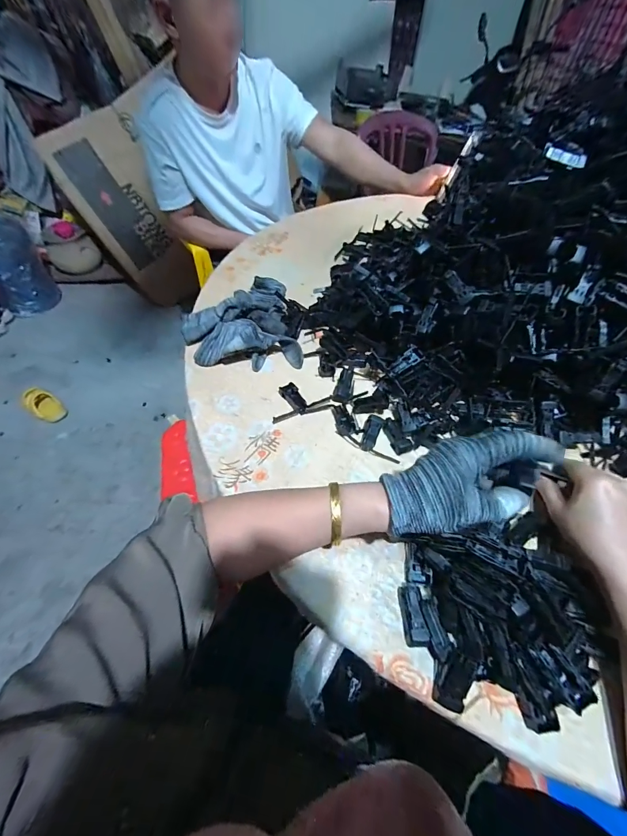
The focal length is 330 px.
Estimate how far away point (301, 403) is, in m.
0.423
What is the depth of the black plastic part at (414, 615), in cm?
29.6
